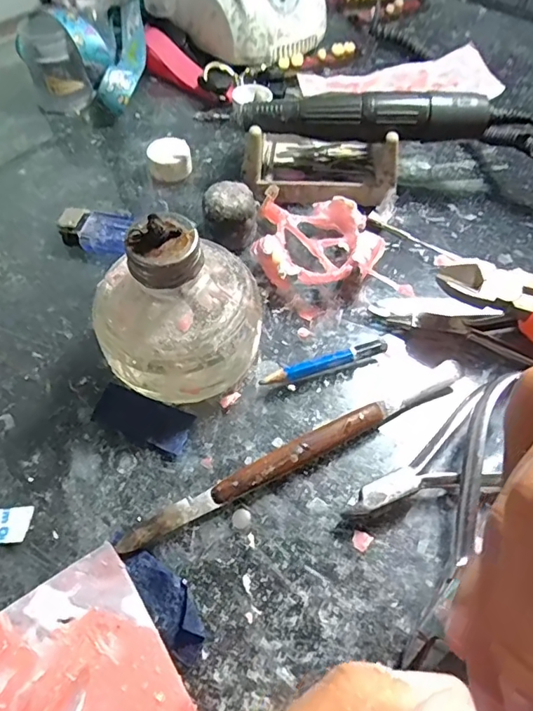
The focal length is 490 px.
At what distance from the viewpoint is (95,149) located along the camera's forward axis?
34.6cm

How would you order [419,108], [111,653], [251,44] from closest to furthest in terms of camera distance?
1. [111,653]
2. [419,108]
3. [251,44]

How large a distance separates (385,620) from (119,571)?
104mm

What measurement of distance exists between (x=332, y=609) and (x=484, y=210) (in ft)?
0.835

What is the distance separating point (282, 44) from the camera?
1.292 feet

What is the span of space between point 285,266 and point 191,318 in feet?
0.258

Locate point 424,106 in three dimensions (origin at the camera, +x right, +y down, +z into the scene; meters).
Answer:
(0.092, -0.145, 0.282)

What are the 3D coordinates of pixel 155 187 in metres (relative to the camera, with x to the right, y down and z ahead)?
(-0.074, -0.111, 0.321)

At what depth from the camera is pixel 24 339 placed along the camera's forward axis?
0.842 feet

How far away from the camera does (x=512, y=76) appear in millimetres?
410

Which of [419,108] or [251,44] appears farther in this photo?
[251,44]

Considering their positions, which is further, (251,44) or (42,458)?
(251,44)

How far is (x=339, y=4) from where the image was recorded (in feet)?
1.578

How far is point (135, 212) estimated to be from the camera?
31.0cm

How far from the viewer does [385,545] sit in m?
0.203

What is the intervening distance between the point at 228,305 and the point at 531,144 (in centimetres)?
22.4

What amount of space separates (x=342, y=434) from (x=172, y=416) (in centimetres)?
7.9

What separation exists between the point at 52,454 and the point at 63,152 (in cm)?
23.0

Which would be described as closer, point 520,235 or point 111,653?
point 111,653

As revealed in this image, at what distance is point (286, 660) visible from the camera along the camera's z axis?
7.10 inches

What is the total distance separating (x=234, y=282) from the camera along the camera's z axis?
216mm

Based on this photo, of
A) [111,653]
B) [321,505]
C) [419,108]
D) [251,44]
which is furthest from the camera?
[251,44]

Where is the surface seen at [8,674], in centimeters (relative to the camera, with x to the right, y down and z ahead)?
(-9.1, 11.2, 17.0)
